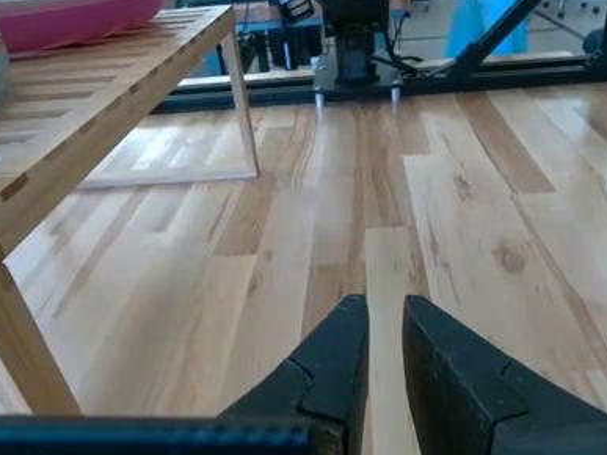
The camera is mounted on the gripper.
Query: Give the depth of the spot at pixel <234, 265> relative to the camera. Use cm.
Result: 41.3 cm
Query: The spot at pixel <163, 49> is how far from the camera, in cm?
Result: 32.7 cm
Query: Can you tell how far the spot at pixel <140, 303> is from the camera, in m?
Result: 0.387 m
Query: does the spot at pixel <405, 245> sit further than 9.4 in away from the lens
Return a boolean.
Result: True
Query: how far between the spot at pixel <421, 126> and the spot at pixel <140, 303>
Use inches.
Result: 15.5 in
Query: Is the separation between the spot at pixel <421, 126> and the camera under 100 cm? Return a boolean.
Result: True
